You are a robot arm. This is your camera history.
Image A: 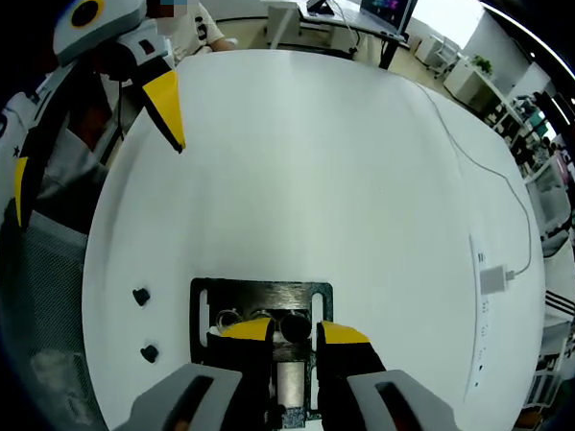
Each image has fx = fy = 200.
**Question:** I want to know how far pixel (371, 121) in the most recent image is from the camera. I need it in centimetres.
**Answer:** Looks like 29.1 cm.

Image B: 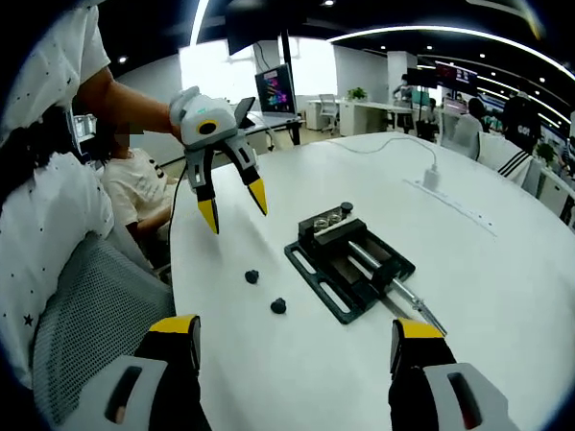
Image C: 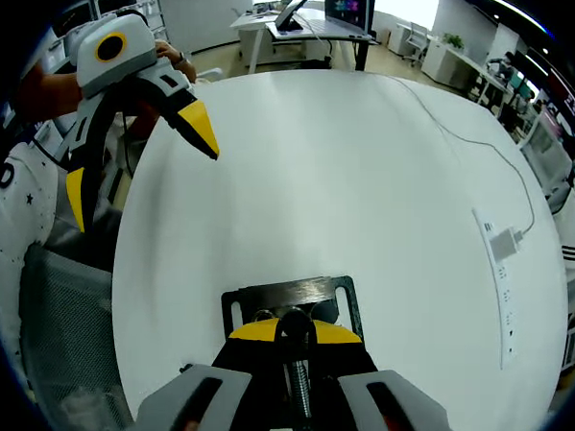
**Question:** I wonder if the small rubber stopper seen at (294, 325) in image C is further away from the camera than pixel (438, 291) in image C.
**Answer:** no

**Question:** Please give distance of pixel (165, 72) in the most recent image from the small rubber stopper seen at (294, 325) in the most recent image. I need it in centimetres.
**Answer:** Approximately 22.5 cm.

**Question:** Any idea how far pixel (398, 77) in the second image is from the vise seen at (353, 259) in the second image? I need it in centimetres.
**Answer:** Around 565.0 cm, point to point.

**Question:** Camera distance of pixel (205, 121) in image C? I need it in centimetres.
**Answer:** Roughly 12.3 cm from the viewpoint.

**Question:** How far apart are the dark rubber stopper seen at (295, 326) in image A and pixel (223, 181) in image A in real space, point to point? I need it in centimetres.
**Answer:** Somewhere around 17.2 cm.

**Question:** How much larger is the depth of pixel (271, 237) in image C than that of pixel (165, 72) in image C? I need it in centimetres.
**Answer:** My estimate is 10.5 cm.

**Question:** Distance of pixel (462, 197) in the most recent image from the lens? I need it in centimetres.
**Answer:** I'd say 24.9 cm.

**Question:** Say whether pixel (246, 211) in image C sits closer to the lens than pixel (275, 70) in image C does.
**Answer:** yes

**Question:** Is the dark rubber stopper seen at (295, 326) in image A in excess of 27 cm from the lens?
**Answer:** no

